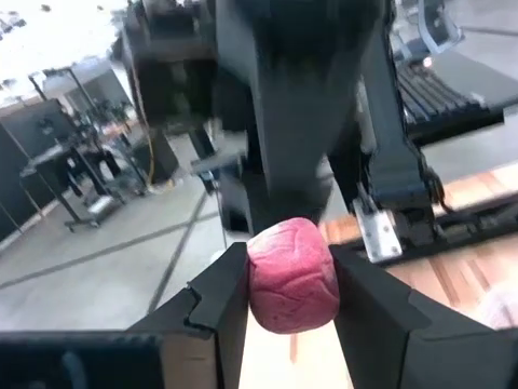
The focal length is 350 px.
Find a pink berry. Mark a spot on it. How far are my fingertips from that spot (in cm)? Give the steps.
Where the fingertips would meet: pixel (288, 259), depth ≈ 11.0 cm
Pink berry: pixel (292, 275), depth ≈ 9.4 cm
Forward = object depth - fingertip depth = 9.4 - 11.0 = -1.6 cm
Right of the fingertips ≈ 0.0 cm
Down from the fingertips ≈ 0.2 cm
Straight-line distance = √(forward² + right² + down²) = √((-1.6)² + 0.0² + 0.2²) = 1.6 cm
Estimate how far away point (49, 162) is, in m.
3.895
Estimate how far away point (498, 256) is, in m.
0.497
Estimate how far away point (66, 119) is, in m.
4.139
